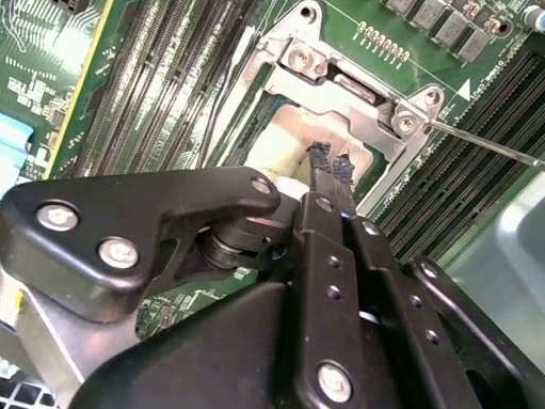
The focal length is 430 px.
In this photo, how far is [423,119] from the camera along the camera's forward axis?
15.6 centimetres

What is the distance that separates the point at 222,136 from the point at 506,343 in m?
0.114

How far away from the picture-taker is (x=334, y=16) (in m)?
0.142

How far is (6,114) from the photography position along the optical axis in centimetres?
15.8

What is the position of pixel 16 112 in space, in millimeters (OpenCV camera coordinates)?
(-94, -34, 158)

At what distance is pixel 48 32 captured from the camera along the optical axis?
0.143 m

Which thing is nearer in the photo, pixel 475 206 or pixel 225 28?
pixel 225 28

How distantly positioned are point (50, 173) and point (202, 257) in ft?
0.210

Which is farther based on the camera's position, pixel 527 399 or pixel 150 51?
pixel 150 51

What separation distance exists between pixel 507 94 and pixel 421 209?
0.183 feet

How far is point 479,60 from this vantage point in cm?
15.0

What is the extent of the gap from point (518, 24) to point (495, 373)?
11.9 cm

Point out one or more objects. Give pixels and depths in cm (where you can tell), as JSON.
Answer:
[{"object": "chip", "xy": [279, 145], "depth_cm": 15.9}, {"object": "thin wire locking lever", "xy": [514, 155]}]

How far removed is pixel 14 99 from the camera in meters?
0.155

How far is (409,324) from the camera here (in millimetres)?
83

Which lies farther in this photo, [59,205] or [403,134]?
[403,134]

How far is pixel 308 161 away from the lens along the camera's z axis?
15.4cm

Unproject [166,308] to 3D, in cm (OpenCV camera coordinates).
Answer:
(-5.2, 5.2, 21.2)
